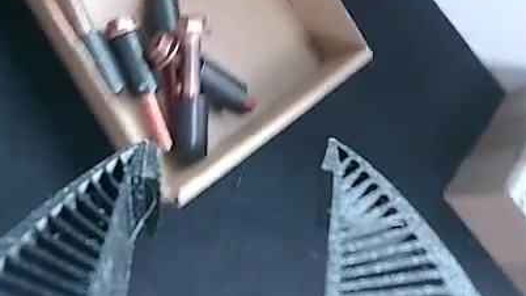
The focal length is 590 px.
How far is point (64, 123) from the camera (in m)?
0.328
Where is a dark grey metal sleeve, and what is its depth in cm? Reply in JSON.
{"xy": [96, 42], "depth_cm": 32.6}
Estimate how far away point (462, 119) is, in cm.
46.4
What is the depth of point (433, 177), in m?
0.435
